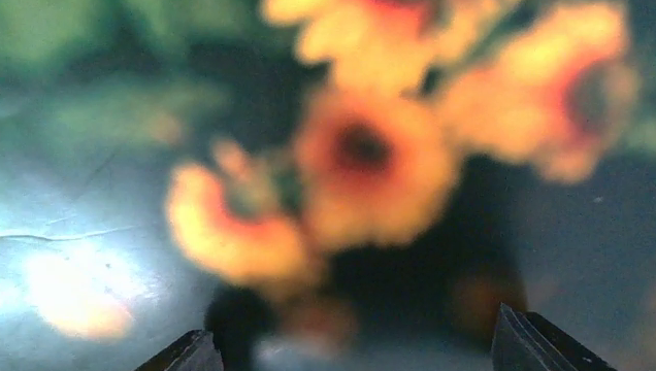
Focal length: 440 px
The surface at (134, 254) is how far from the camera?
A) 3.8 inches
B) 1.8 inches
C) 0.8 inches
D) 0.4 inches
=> A
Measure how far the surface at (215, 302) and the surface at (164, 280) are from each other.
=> 0.5 inches
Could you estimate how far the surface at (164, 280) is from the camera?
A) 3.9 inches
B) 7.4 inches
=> A
